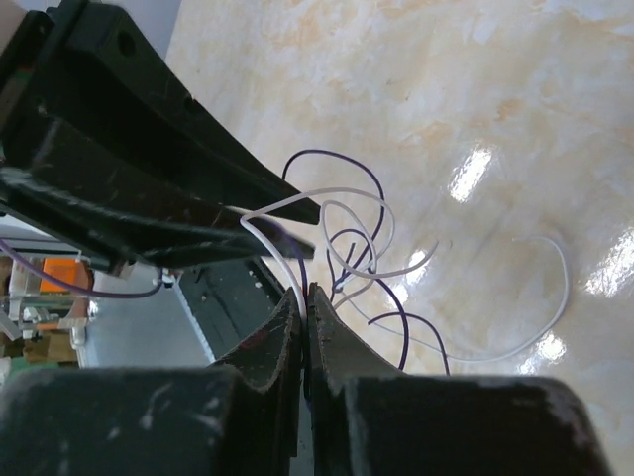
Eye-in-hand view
For the log: distance between the surface at (4, 201) and the surface at (84, 171), in cm? about 3.1 centimetres
Estimate, in the real 3D scene, the distance from the surface at (83, 130) to the surface at (363, 47). (in cm) about 24.2 centimetres
the depth at the surface at (4, 201), in cm? about 12.6 centimetres
What's the distance from my viewpoint to the surface at (413, 43), in cm? about 27.3 centimetres
